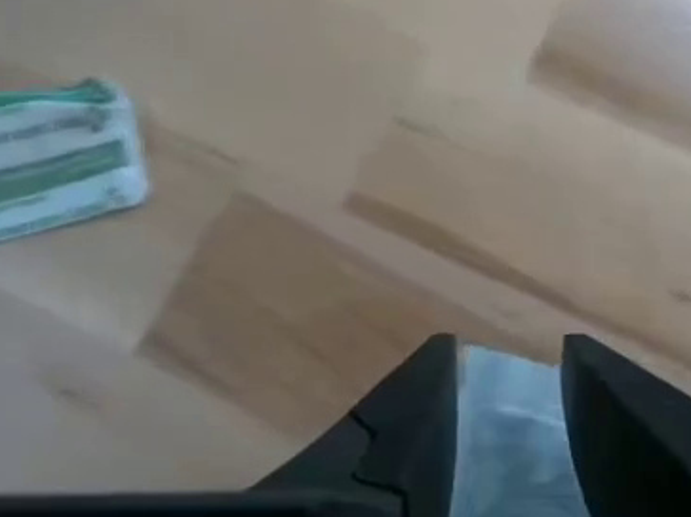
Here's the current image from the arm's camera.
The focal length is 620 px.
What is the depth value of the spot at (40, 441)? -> 0.126m
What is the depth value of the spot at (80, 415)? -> 0.126m
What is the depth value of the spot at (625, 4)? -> 0.139m
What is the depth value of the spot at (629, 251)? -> 0.121m
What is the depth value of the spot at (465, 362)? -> 0.118m
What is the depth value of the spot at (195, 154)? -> 0.140m
